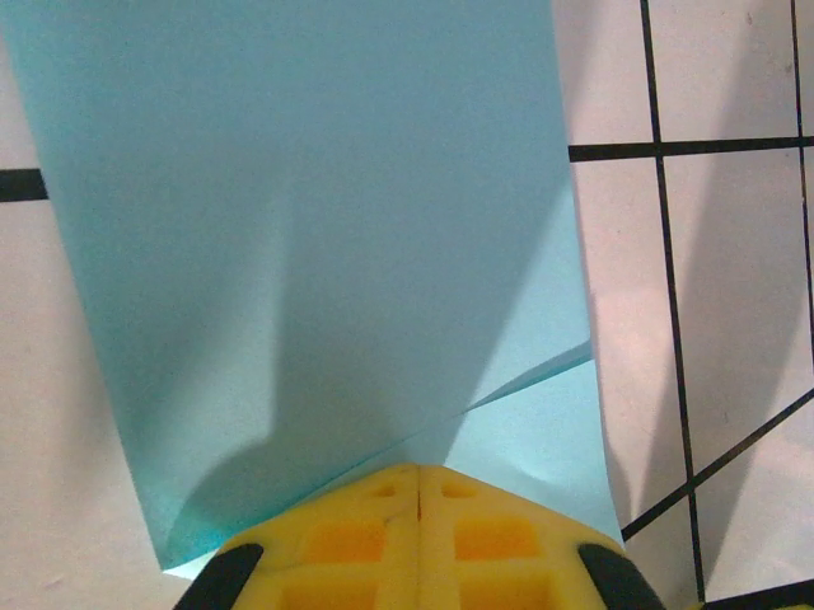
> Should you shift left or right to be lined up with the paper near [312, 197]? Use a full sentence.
Compared with the jaws, the paper near [312, 197] is off to the left.
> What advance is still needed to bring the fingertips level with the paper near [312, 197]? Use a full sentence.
The approach depth from the fingertips to the paper near [312, 197] is about 0.6 inches.
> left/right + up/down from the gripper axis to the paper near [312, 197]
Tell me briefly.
Go 0.7 inches to the left and 2.0 inches up.
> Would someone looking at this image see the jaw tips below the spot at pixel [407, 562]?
No.
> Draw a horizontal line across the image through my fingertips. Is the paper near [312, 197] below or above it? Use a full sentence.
In the image, the paper near [312, 197] is above the fingertips.
